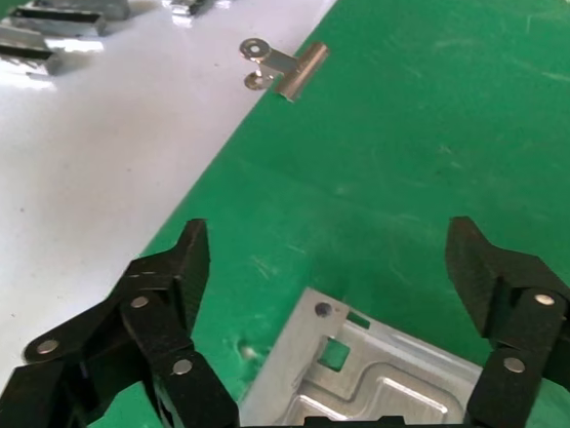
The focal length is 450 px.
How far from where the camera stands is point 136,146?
47.5cm

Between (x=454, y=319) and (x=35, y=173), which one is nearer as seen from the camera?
(x=454, y=319)

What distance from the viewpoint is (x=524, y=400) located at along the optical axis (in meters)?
0.08

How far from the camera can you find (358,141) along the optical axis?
0.32m

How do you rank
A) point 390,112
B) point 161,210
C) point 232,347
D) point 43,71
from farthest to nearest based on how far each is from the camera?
1. point 43,71
2. point 161,210
3. point 390,112
4. point 232,347

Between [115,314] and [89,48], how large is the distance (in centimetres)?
56.7

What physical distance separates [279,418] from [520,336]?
0.14 meters

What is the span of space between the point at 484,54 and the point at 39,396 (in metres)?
0.40

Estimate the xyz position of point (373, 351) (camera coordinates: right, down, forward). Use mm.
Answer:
(46, 71, 230)

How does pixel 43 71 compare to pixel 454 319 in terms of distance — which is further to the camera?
pixel 43 71

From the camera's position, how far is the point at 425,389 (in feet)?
0.71

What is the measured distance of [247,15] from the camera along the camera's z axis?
2.038ft

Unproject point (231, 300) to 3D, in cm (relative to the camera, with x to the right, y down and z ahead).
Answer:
(-3.0, 4.8, 24.8)

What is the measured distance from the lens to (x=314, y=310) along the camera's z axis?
0.24 m

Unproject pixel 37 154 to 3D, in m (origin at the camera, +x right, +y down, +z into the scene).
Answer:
(-0.259, -0.062, 0.471)

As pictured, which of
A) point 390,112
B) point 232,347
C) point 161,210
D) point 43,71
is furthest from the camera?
point 43,71

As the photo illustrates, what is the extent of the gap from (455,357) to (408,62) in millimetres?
246

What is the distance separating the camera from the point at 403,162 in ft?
1.00

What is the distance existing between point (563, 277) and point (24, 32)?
0.64 metres

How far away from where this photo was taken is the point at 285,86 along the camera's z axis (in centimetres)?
34.9

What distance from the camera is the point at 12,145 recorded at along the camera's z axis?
48.0 cm

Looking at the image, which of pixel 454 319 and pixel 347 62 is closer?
pixel 454 319

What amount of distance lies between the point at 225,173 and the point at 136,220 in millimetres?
155
